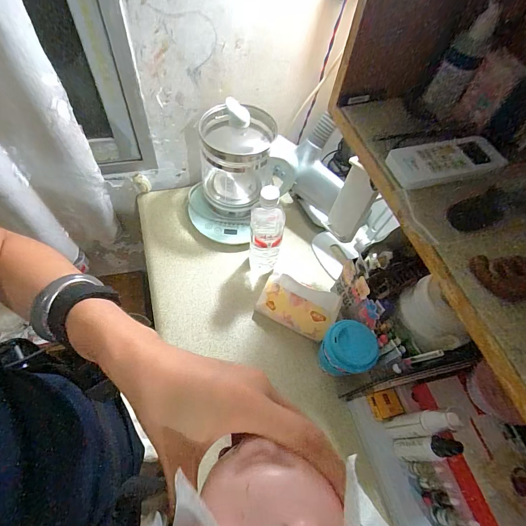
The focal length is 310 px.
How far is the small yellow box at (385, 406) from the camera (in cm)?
50.6
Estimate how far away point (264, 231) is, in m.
0.57
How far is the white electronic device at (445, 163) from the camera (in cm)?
35.9
